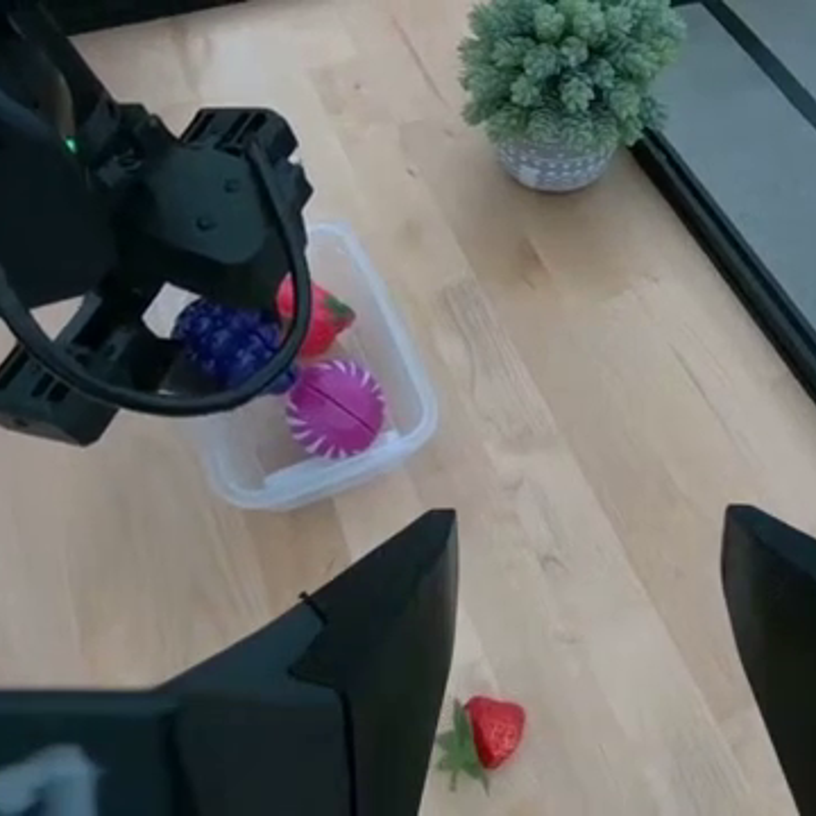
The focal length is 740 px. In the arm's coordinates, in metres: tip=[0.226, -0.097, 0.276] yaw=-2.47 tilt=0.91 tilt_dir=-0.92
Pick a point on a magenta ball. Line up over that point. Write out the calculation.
Magenta ball: at (336, 397)
Spot straight below the gripper: (520, 765)
Gap right in the image ≈ -0.102 m
Gap up in the image ≈ 0.174 m
Image right, in the arm's axes = (cos(yaw), sin(yaw)) = (cos(-2.47), sin(-2.47)) = (-0.783, -0.622)
Image up, in the arm's axes = (-sin(yaw), cos(yaw)) = (0.622, -0.783)
Move = gap right × image right + gap up × image up = -0.102 × (-0.783, -0.622) + 0.174 × (0.622, -0.783) = (0.188, -0.073) m
Target = tip + move = (0.226, -0.097) + (0.188, -0.073) = (0.414, -0.170) m
Distance to move = √(0.188² + (-0.073)²) = 0.202 m
Lined up already (within 0.02 m)? 0.202 ≥ 0.02, so no
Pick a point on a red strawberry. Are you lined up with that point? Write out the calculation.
Red strawberry: at (329, 316)
Spot straight below the gripper: (520, 765)
Gap right in the image ≈ -0.116 m
Gap up in the image ≈ 0.237 m
Image right, in the arm's axes = (cos(yaw), sin(yaw)) = (cos(-2.47), sin(-2.47)) = (-0.783, -0.622)
Image up, in the arm's axes = (-sin(yaw), cos(yaw)) = (0.622, -0.783)
Move = gap right × image right + gap up × image up = -0.116 × (-0.783, -0.622) + 0.237 × (0.622, -0.783) = (0.238, -0.113) m
Target = tip + move = (0.226, -0.097) + (0.238, -0.113) = (0.464, -0.210) m
Distance to move = √(0.238² + (-0.113)²) = 0.263 m
Lined up (within 0.02 m)? 0.263 ≥ 0.02, so no
